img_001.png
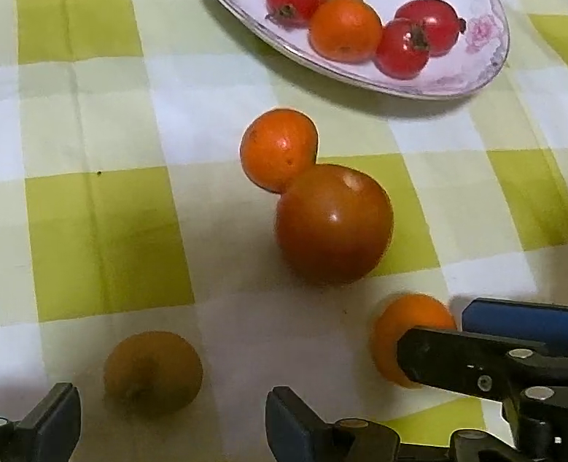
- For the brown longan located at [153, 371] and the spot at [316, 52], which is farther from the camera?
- the spot at [316, 52]
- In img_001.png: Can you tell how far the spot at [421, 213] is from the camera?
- 0.244m
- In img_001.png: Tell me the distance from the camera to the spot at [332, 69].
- 0.214m
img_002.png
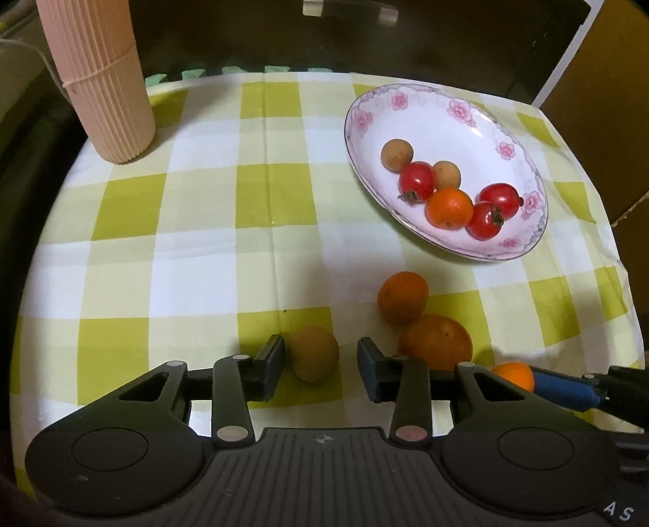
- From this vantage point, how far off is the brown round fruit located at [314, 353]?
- 0.144m
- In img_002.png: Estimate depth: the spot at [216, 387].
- 0.081m
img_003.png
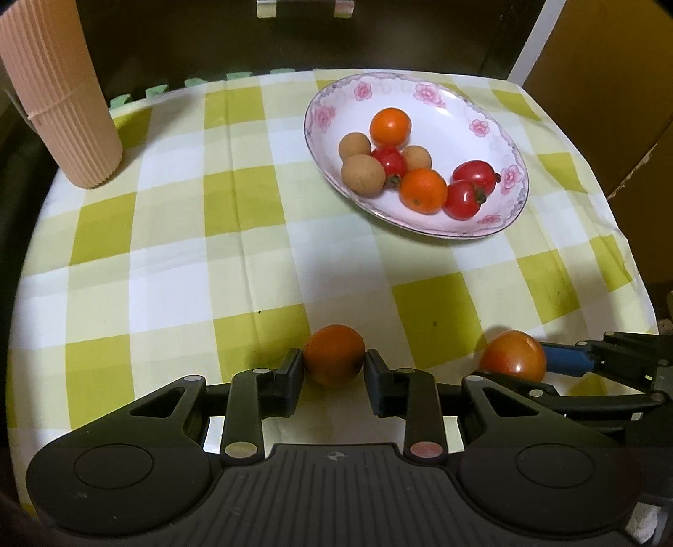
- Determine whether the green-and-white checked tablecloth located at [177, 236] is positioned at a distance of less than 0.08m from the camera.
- no
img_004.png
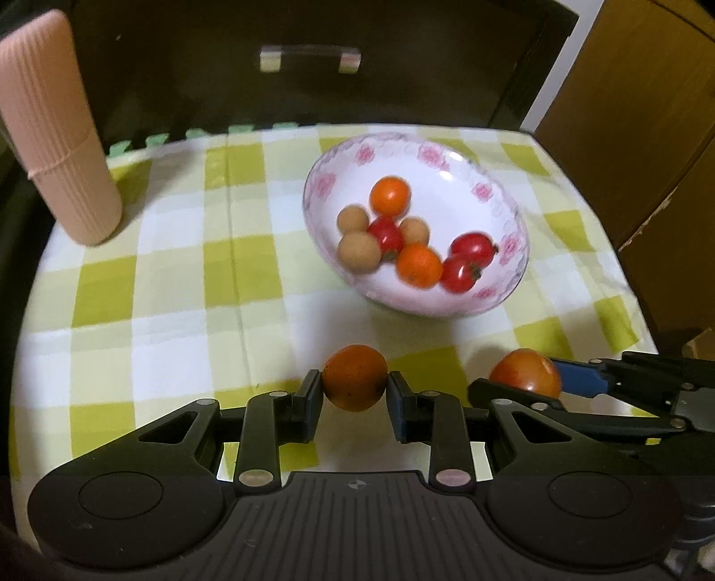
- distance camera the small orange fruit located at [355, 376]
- 0.137m
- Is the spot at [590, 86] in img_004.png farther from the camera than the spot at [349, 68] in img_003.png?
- yes
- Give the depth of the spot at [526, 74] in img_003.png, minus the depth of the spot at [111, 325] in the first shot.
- 0.491m
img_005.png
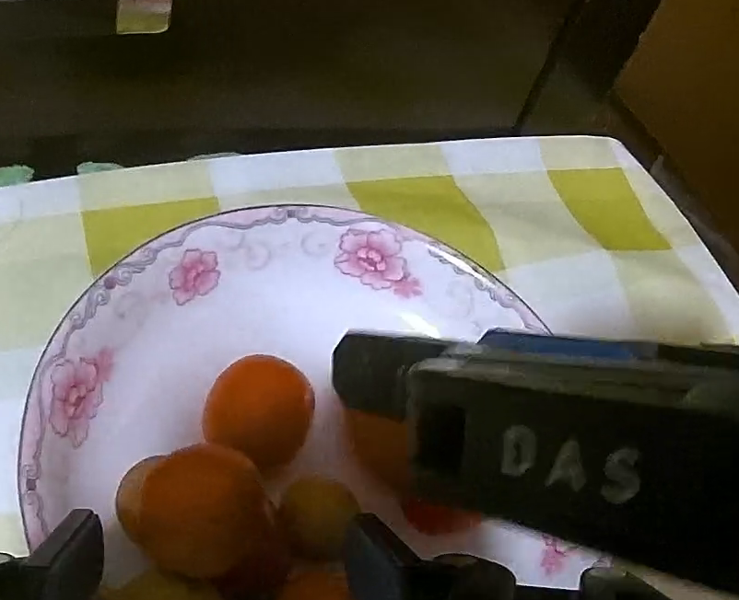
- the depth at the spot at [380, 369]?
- 0.160m
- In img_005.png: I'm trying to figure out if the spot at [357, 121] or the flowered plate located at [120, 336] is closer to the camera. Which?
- the flowered plate located at [120, 336]
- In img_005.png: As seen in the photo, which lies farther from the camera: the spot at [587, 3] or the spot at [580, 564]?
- the spot at [587, 3]
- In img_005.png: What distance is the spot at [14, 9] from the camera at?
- 0.186m
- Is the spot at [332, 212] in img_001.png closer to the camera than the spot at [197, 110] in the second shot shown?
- yes
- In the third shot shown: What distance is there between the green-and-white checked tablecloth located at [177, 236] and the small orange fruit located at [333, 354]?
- 0.135m
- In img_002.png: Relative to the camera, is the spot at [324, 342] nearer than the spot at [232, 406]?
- no
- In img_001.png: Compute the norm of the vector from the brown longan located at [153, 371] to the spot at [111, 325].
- 0.026m
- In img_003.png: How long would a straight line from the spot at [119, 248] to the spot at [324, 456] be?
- 0.200m
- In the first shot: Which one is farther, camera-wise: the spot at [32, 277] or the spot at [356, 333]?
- the spot at [356, 333]
